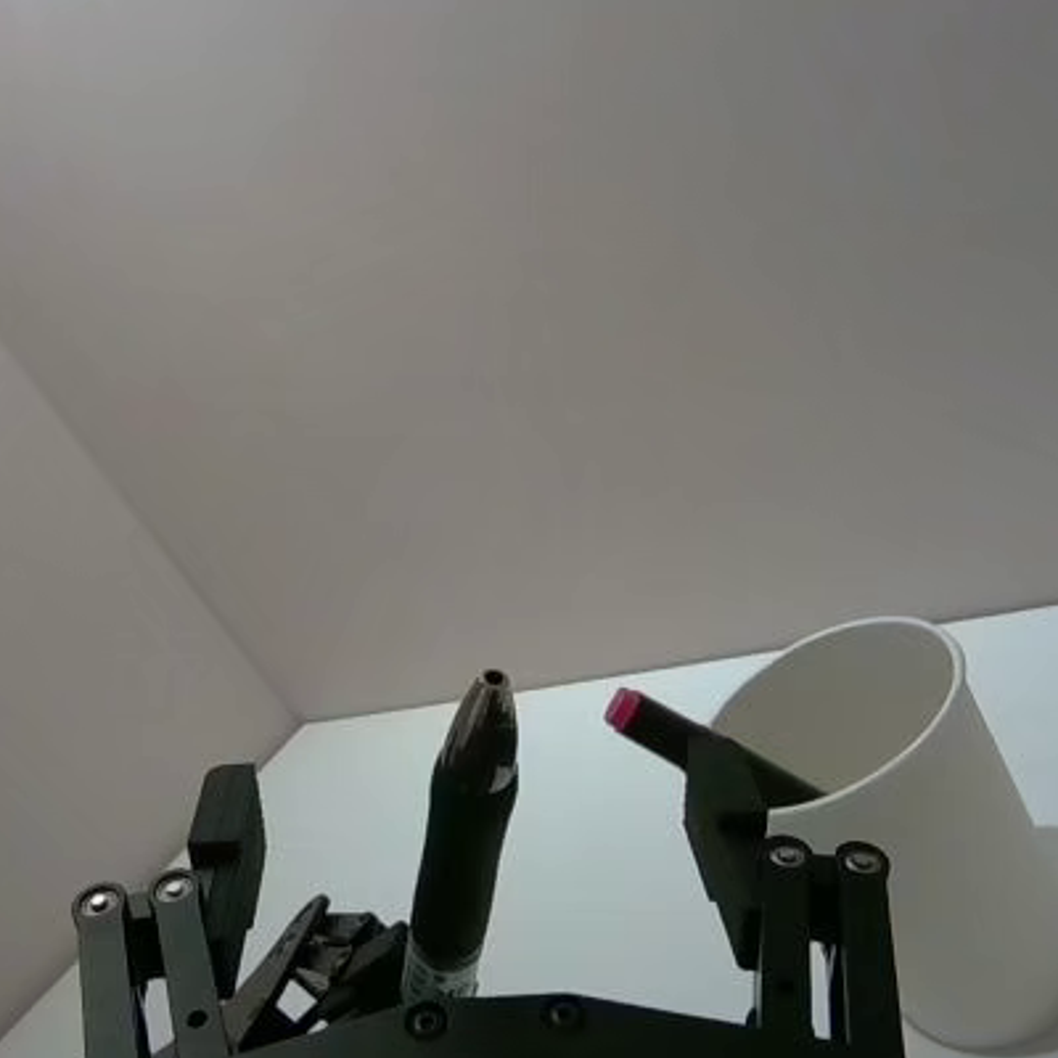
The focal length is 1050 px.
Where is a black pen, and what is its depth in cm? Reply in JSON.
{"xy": [474, 776], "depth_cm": 13.4}
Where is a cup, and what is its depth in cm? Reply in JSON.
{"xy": [863, 710], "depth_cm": 35.5}
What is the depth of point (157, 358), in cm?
76.3
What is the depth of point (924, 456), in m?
0.480
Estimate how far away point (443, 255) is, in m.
0.572
